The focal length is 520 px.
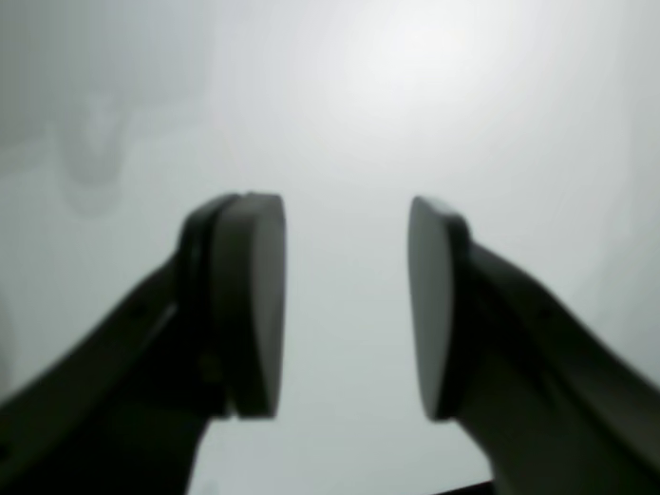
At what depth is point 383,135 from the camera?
0.252 m

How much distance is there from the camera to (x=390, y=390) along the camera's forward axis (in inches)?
9.89

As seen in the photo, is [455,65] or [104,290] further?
[455,65]

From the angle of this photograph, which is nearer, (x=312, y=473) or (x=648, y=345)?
(x=312, y=473)

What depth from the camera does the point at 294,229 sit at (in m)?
0.229

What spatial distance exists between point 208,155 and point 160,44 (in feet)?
0.147

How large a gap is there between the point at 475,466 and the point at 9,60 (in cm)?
27.7

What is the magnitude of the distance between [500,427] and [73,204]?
16.7cm

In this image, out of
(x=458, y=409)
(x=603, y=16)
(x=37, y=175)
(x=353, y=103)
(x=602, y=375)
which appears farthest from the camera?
(x=603, y=16)

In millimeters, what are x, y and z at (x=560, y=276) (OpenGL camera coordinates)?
(138, -18, -307)

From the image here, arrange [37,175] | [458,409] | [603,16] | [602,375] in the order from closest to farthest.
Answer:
[602,375] < [458,409] < [37,175] < [603,16]

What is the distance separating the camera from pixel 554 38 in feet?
1.014

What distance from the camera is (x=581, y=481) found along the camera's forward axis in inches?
2.36

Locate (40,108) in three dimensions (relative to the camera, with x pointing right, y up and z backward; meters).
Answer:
(-0.101, 0.048, -0.186)

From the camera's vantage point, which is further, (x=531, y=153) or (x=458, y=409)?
(x=531, y=153)

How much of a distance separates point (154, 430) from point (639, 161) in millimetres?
365

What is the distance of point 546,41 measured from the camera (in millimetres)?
305

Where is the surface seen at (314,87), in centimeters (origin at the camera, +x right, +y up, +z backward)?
(-0.6, 7.1, -23.5)

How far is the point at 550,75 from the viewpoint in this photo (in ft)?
1.005

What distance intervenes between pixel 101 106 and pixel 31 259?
6.0cm

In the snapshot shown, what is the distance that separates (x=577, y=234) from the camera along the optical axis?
1.032 ft

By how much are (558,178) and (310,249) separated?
169mm

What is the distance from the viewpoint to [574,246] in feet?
1.025
